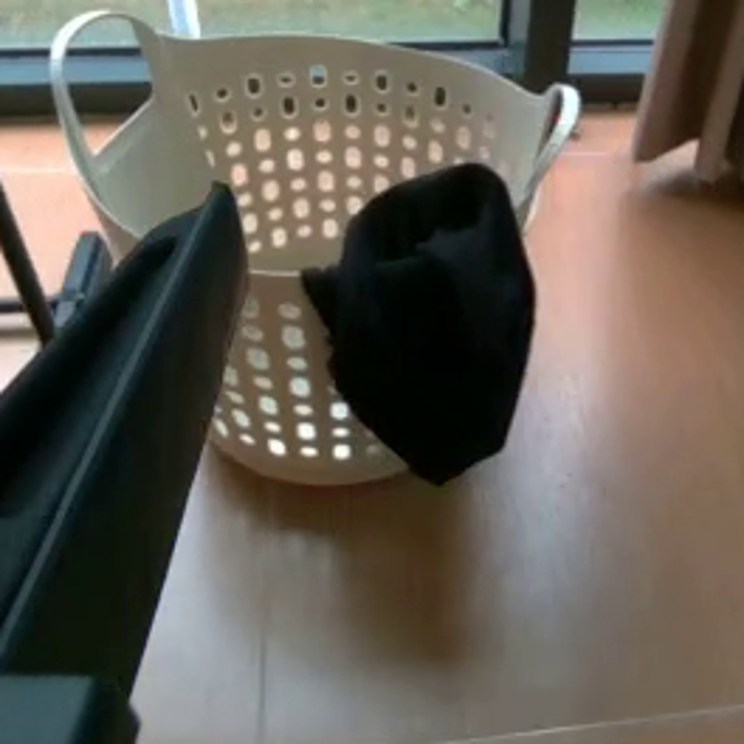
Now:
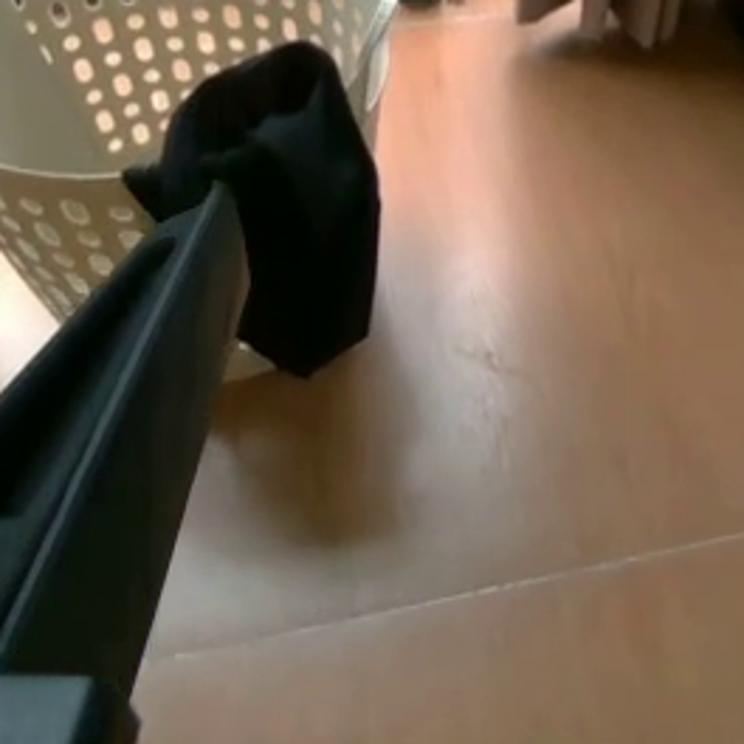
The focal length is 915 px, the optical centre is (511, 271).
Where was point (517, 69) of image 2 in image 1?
[629, 204]
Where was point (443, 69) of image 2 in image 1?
[560, 199]
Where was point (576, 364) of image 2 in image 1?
[690, 498]
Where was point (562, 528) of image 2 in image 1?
[675, 667]
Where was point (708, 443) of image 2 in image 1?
out of view
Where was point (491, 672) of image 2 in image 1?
out of view
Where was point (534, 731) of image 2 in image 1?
out of view
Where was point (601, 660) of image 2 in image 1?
out of view
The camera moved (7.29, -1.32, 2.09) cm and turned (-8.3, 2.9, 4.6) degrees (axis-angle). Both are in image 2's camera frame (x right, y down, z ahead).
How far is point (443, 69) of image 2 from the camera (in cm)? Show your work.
Match in image 1: (560, 199)
Lens distortion: small
Without the rotation = (560, 199) rotated by (8.3, -2.9, -4.6) degrees = (503, 61)
Shift in x = 503 - 443 = 60 px
Pixels from centre = 503 - 511 = -8 px
Depth = (focal length × move right - pixels from centre × move ahead) / shift = (915 × 7.29 - (-8) × 2.09) / 60 = (6670.35 - (-16.72)) / 60 = 6687.07 / 60 = 111.5 cm
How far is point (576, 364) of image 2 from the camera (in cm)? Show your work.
Match in image 1: (690, 498)
Lens distortion: small
Without the rotation = (690, 498) rotated by (8.3, -2.9, -4.6) degrees = (650, 347)
Shift in x = 650 - 576 = 74 px
Pixels from centre = 650 - 511 = 139 px
Depth = (focal length × move right - pixels from centre × move ahead) / shift = (915 × 7.29 - 139 × 2.09) / 74 = (6670.35 - 290.51) / 74 = 6379.84 / 74 = 86.2 cm
